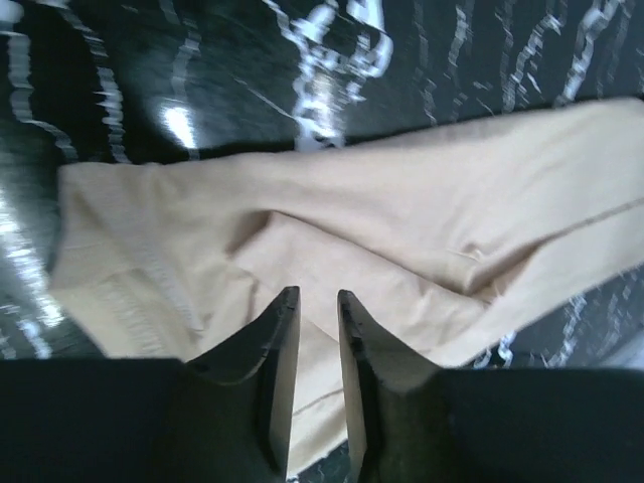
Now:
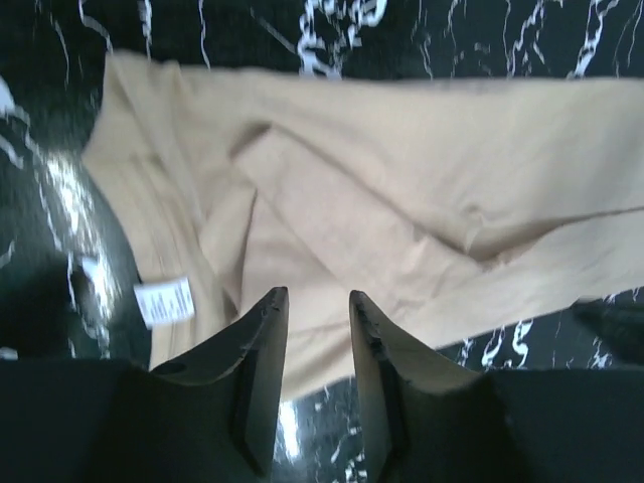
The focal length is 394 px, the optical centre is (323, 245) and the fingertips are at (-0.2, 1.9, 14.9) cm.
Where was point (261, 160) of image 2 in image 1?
[262, 250]
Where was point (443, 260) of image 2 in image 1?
[447, 306]
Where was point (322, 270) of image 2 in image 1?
[329, 341]
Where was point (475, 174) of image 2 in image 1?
[473, 213]
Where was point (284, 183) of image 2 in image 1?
[288, 268]
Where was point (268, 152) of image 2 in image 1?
[270, 241]
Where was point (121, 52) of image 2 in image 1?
[82, 164]
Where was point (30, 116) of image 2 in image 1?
out of view
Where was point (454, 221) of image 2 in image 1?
[454, 263]
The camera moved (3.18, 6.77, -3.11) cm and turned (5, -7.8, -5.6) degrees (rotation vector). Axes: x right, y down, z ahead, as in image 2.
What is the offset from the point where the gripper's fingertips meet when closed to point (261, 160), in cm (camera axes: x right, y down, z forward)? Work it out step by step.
Match in image 1: (262, 250)
Lens distortion: small
Corrected for the turn = (262, 250) rotated by (-5, 7.8, 5.6) degrees = (314, 281)
Disparity in y = 281 - 160 = 121 px
Pixels from centre = 281 - 245 = 36 px
Depth = (focal length * move down - pixels from centre * move ahead) / disparity = (394 * 6.77 - 36 * (-3.11)) / 121 = (2667.38 - (-111.96)) / 121 = 2779.34 / 121 = 23.0 cm
Right of the camera = (x - centre x) * depth / focal length = (261 - 323) * 23.0 / 394 = -3.6 cm
Down from the camera = (y - centre y) * depth / focal length = (160 - 245) * 23.0 / 394 = -5.0 cm
From the fingertips = (right, down, depth) - fingertips = (-3.6, -5.0, 23.0) - (-0.2, 1.9, 14.9) = (-3.4, -6.9, 8.1) cm
Would closing now pinch that exact spot? no
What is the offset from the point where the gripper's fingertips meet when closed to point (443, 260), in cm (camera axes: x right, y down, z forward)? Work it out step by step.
Match in image 1: (447, 306)
Lens distortion: small
Corrected for the turn = (447, 306) rotated by (-5, 7.8, 5.6) degrees = (503, 362)
Disparity in y = 362 - 260 = 102 px
Pixels from centre = 362 - 245 = 117 px
Depth = (focal length * move down - pixels from centre * move ahead) / disparity = (394 * 6.77 - 117 * (-3.11)) / 102 = (2667.38 - (-363.87)) / 102 = 3031.25 / 102 = 29.7 cm
Right of the camera = (x - centre x) * depth / focal length = (443 - 323) * 29.7 / 394 = 9.0 cm
Down from the camera = (y - centre y) * depth / focal length = (260 - 245) * 29.7 / 394 = 1.1 cm
From the fingertips = (right, down, depth) - fingertips = (9.0, 1.1, 29.7) - (-0.2, 1.9, 14.9) = (9.2, -0.8, 14.8) cm
Would closing now pinch that exact spot? no
